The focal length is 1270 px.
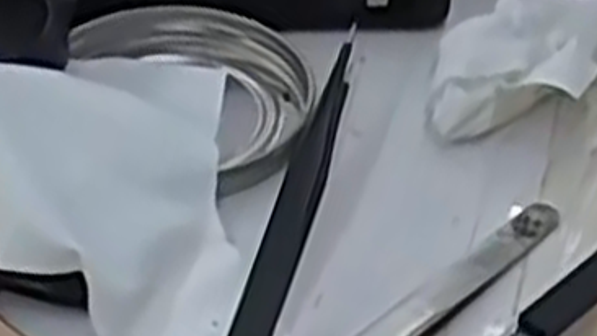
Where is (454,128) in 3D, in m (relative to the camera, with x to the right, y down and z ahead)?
(0.043, -0.011, 0.354)

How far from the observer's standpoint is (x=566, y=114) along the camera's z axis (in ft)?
1.205

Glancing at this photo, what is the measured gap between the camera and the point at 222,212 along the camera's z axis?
0.327 metres

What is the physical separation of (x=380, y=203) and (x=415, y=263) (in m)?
0.027

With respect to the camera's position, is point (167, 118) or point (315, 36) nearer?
point (167, 118)

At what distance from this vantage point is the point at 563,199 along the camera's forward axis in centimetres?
34.1

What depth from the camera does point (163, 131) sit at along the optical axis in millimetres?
337

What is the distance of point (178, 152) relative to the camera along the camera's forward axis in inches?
13.08

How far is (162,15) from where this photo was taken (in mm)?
389

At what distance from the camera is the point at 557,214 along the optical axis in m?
0.337

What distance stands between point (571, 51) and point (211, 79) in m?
0.103

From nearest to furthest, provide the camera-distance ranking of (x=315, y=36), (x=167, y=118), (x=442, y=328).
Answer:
(x=442, y=328), (x=167, y=118), (x=315, y=36)

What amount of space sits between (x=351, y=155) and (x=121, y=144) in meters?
0.066

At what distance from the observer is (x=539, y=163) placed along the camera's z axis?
0.354 m

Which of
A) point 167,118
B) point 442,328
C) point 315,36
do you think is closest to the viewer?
point 442,328

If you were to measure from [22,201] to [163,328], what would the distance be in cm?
4.5

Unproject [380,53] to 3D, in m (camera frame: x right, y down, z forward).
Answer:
(0.026, -0.036, 0.396)

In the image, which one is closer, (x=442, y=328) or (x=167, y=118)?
(x=442, y=328)

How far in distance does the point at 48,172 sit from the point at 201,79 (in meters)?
0.069

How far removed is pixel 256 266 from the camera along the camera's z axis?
0.315 metres

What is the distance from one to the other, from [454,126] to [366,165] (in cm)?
2.7

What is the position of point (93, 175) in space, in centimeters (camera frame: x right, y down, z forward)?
(-5.1, 0.2, 31.7)

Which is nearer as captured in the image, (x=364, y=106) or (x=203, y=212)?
(x=203, y=212)
